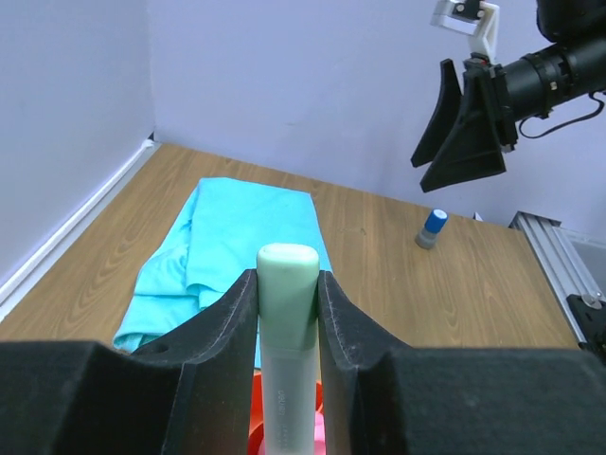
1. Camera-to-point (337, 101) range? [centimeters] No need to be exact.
65 cm
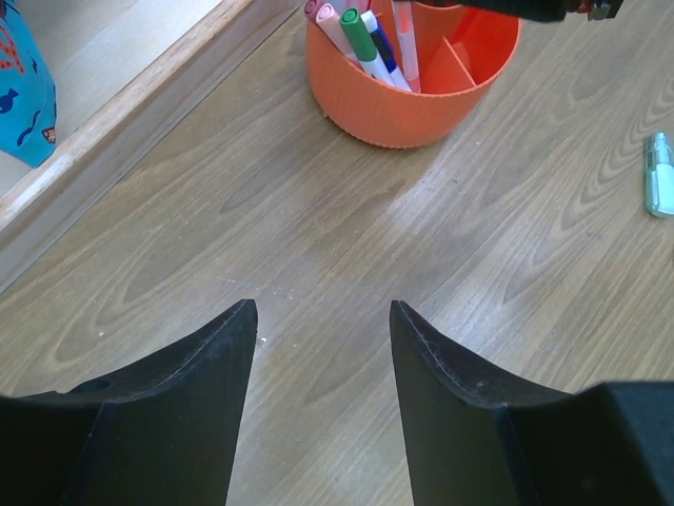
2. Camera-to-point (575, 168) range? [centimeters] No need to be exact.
38 cm
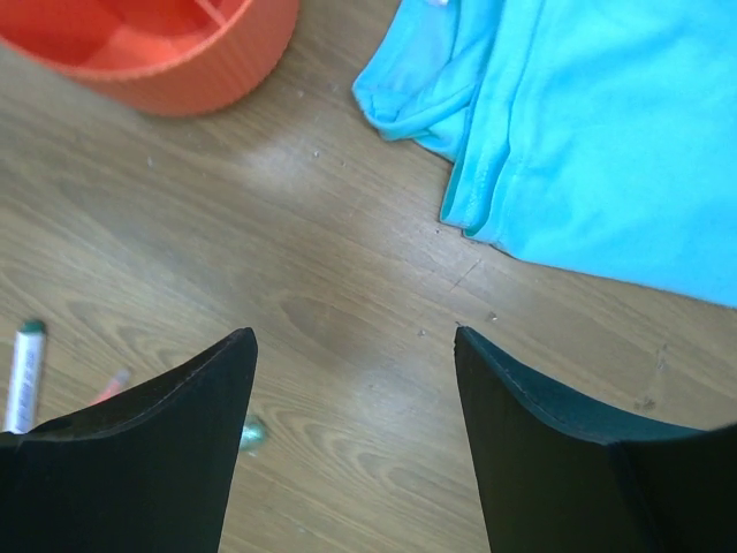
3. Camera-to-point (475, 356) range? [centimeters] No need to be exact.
12 cm
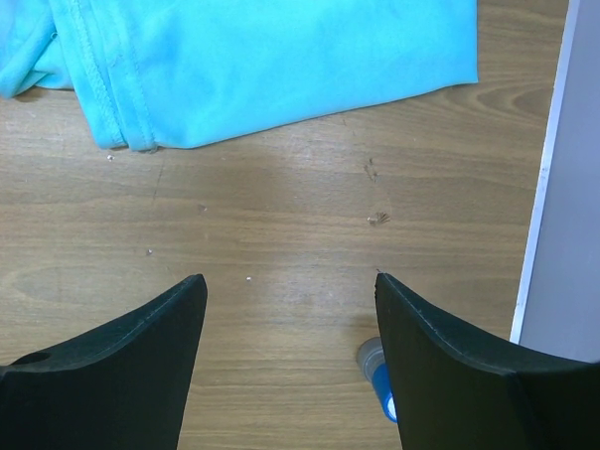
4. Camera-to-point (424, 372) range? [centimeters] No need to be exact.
9 cm
